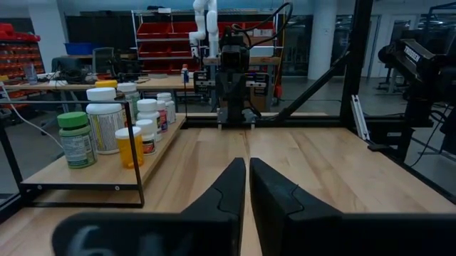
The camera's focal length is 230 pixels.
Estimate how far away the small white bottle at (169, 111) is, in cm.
66.0
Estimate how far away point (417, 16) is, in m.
4.450
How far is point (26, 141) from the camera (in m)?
2.994
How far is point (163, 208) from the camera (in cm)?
38.0
